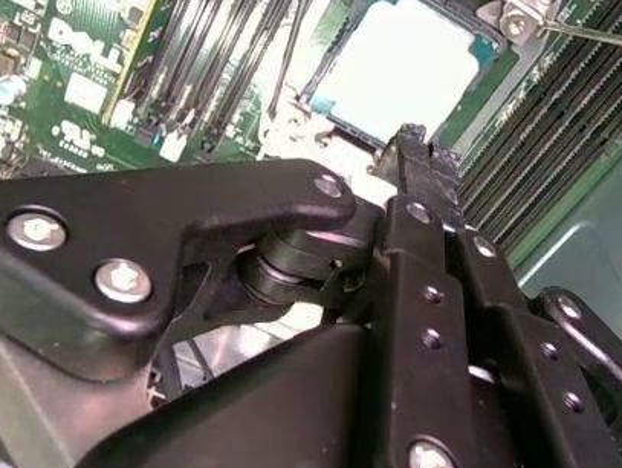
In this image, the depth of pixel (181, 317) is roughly 9.9 cm.
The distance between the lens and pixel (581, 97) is 20.8 cm.
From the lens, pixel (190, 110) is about 22.4 cm away.
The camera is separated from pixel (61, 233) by 7.4 cm.
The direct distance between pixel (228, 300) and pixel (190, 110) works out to 13.2 cm.
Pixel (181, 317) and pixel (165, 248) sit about 2.1 cm from each other.
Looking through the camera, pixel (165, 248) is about 8.1 cm away.
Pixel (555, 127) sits 21.4 cm from the camera.
